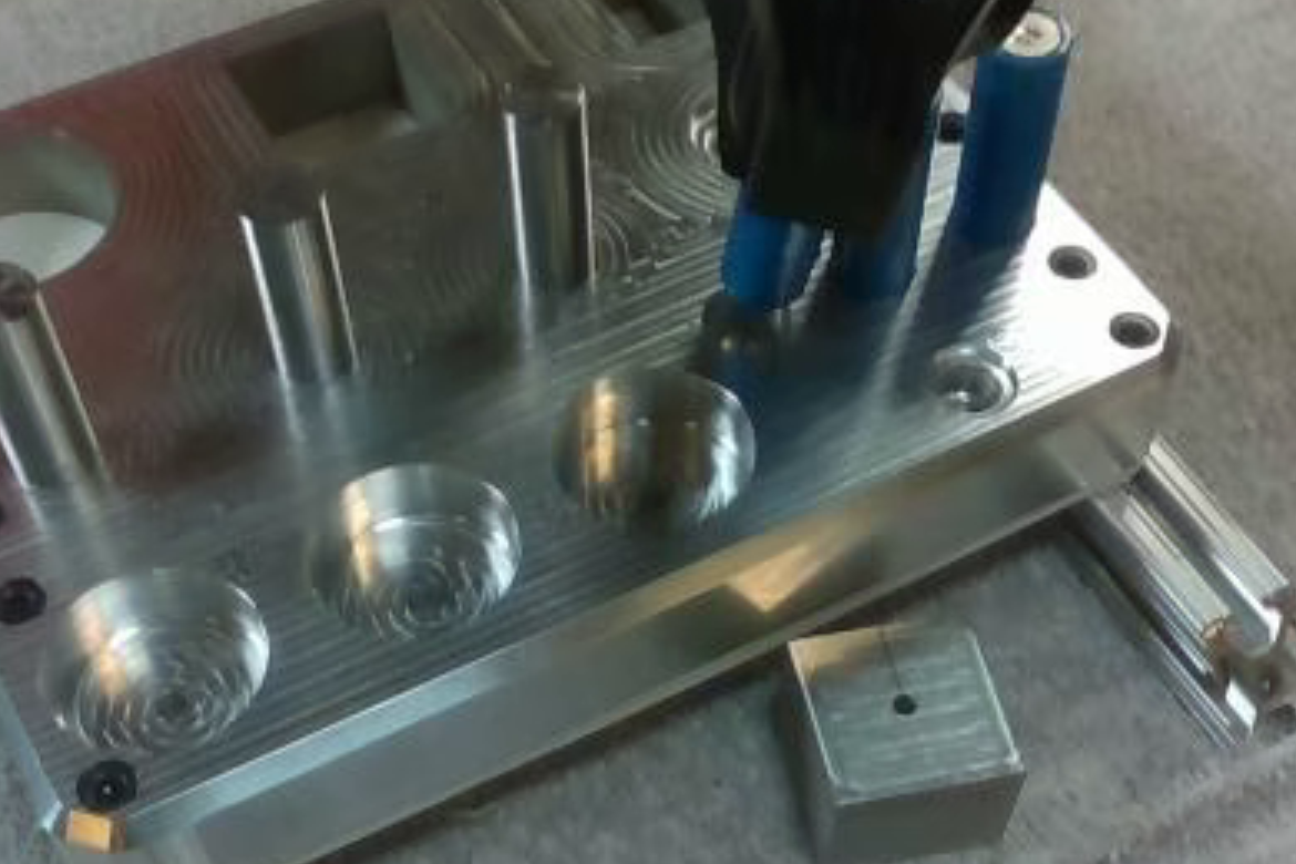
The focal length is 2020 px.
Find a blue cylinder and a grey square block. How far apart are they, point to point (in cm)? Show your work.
Blue cylinder: pixel (1015, 104), depth ≈ 39.7 cm
Grey square block: pixel (892, 719), depth ≈ 39.8 cm
Difference across the image ≈ 12.3 cm
Depth difference = 39.8 − 39.7 = 0.1 cm
Distance = √(difference across the image² + depth difference²) = √(12.3² + 0.1²) = 12.3 cm
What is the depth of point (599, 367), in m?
0.408
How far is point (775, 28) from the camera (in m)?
0.276
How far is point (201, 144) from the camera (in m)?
0.438
